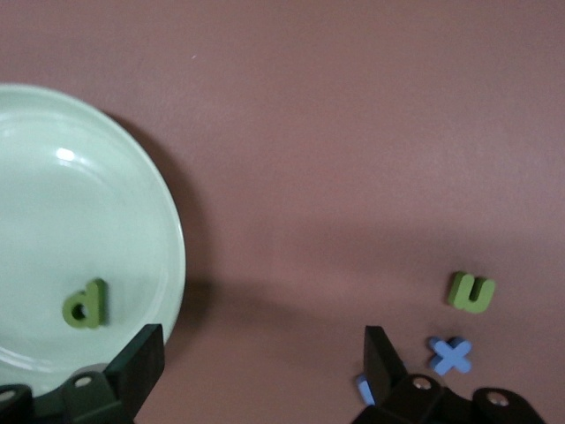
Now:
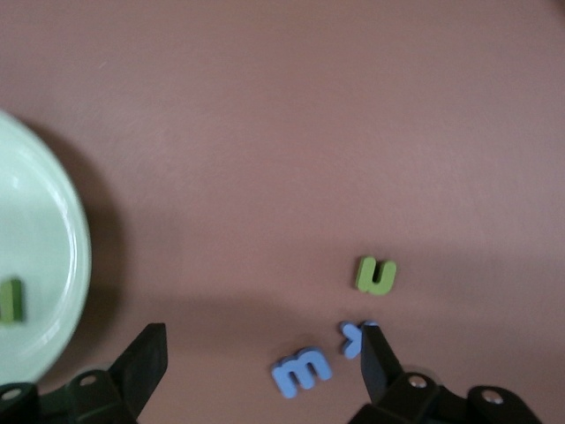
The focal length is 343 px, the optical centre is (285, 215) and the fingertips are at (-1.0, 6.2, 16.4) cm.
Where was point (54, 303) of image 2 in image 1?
[138, 308]
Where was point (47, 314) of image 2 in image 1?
[131, 319]
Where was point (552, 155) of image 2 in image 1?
out of view
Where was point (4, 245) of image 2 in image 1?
[88, 245]
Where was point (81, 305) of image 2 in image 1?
[178, 305]
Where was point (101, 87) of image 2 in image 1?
[191, 83]
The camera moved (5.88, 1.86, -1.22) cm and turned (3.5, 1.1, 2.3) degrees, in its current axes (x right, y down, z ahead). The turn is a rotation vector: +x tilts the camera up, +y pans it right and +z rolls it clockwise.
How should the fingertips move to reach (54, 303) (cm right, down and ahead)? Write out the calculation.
In image 1: (138, 308)
Lens distortion: small
With the camera's turn undone = (138, 308) rotated by (-3.5, -1.1, -2.3) degrees = (132, 338)
Shift in x = 132 - 54 = 78 px
Pixels from centre = 132 - 285 = -153 px
Depth = (focal length * move right - pixels from centre * move ahead) / shift = (343 * 5.88 - (-153) * (-1.22)) / 78 = (2016.84 - 186.66) / 78 = 1830.18 / 78 = 23.5 cm
Right of the camera ~ -16.0 cm
Down from the camera ~ 6.1 cm
From the fingertips = (right, down, depth) - fingertips = (-16.0, 6.1, 23.5) - (-1.0, 6.2, 16.4) = (-15.0, -0.1, 7.1) cm
If I closed now, would that point be between the fingertips? no
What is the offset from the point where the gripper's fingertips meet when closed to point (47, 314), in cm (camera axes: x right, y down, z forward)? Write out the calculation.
In image 1: (131, 319)
Lens distortion: small
With the camera's turn undone = (131, 319) rotated by (-3.5, -1.1, -2.3) degrees = (124, 350)
Shift in x = 124 - 47 = 77 px
Pixels from centre = 124 - 285 = -161 px
Depth = (focal length * move right - pixels from centre * move ahead) / shift = (343 * 5.88 - (-161) * (-1.22)) / 77 = (2016.84 - 196.42) / 77 = 1820.42 / 77 = 23.6 cm
Right of the camera ~ -16.6 cm
Down from the camera ~ 6.9 cm
From the fingertips = (right, down, depth) - fingertips = (-16.6, 6.9, 23.6) - (-1.0, 6.2, 16.4) = (-15.6, 0.7, 7.2) cm
If I closed now, would that point be between the fingertips? no
